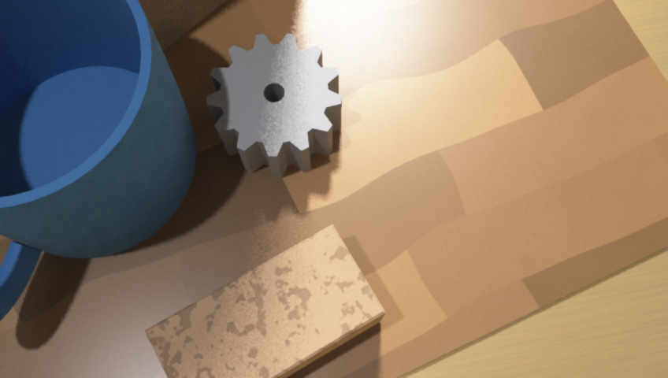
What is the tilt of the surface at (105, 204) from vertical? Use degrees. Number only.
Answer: 1
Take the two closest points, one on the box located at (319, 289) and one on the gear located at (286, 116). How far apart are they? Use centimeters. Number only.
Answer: 3
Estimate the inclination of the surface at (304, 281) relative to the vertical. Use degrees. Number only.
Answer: 90
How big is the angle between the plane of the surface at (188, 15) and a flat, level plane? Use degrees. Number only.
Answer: 90
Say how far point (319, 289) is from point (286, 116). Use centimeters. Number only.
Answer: 6
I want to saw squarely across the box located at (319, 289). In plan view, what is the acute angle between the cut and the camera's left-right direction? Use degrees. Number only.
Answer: 60
